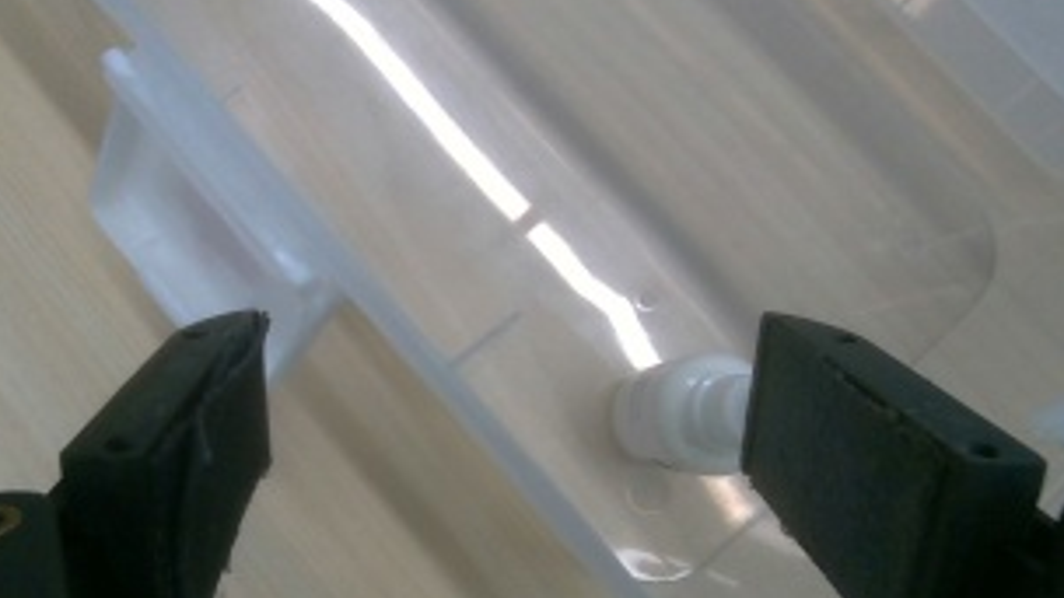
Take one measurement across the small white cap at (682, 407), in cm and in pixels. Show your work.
Physical size ≈ 2.7 cm
Edges: (682, 361), (682, 470)
Size in the image = 470 - 361 = 109 px
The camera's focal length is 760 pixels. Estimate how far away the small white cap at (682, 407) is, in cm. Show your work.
Distance from the camera = focal length * physical size / size in the image = 760 * 2.7 / 109 = 18.8 cm
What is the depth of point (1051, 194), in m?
0.254
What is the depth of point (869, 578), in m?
0.077
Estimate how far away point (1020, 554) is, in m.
0.067
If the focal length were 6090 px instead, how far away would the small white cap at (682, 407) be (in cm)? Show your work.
Distance from the camera = focal length * physical size / size in the image = 6090 * 2.7 / 109 = 150.9 cm
